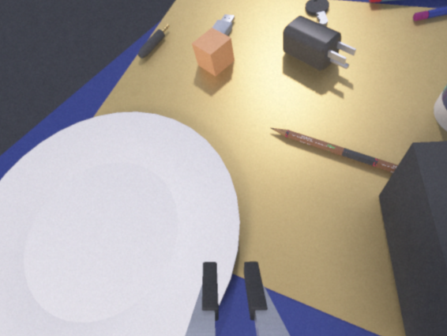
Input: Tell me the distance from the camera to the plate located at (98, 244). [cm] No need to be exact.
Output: 24 cm.
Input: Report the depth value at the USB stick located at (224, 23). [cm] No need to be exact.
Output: 34 cm.
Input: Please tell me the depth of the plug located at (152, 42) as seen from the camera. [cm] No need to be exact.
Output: 34 cm.
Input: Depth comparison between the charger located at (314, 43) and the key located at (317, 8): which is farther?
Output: The key.
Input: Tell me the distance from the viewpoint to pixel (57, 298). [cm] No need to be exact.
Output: 22 cm.
